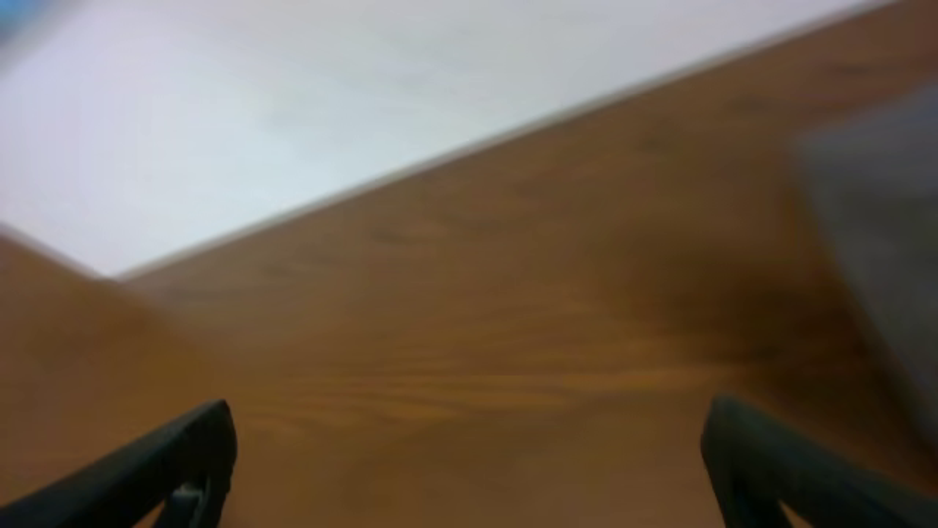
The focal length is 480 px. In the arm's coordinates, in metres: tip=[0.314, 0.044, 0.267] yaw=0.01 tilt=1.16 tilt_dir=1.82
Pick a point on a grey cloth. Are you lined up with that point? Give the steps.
Grey cloth: at (868, 159)
Where the gripper would land if it went straight down: below the image
Gap right in the image ≈ 0.203 m
Gap up in the image ≈ 0.253 m
Image right, in the arm's axes = (cos(yaw), sin(yaw)) = (cos(0.01), sin(0.01)) = (1.000, 0.010)
Image up, in the arm's axes = (-sin(yaw), cos(yaw)) = (-0.010, 1.000)
Move = gap right × image right + gap up × image up = 0.203 × (1.000, 0.010) + 0.253 × (-0.010, 1.000) = (0.200, 0.255) m
New position = tip + move = (0.314, 0.044) + (0.200, 0.255) = (0.514, 0.299) m
Distance to move = √(0.200² + 0.255²) = 0.324 m
Lined up (within 0.02 m)? 0.324 ≥ 0.02, so no
